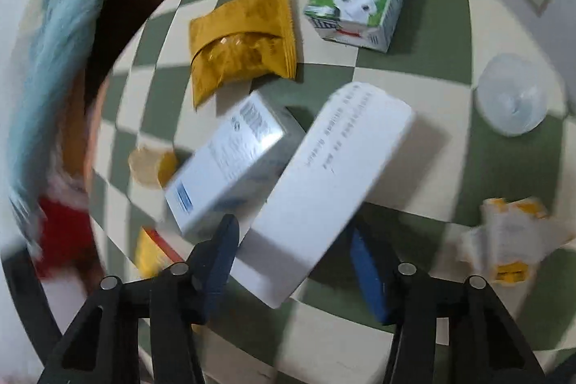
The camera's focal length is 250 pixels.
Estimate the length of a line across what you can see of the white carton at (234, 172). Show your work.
True span ≈ 4.7 cm
Edge pixels: (203, 145), (259, 193)
Apparent span = √((259 − 203)² + (193 − 145)²) = 74 px
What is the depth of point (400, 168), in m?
0.129
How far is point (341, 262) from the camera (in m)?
0.138
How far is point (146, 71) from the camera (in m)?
0.248
